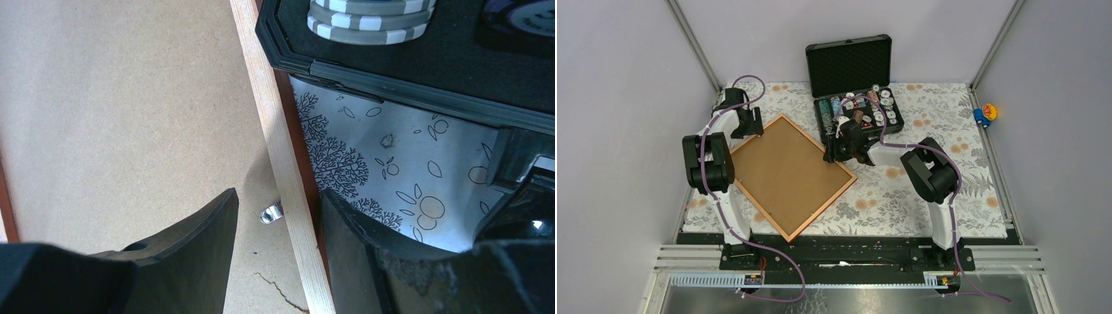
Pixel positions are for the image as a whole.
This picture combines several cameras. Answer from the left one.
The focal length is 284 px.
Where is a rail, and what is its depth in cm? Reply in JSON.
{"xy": [271, 124], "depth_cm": 14.3}
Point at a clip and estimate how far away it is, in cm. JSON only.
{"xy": [271, 213], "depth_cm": 15.5}
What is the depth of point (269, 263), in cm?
15.9
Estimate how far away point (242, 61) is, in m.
0.158
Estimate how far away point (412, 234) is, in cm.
13.6
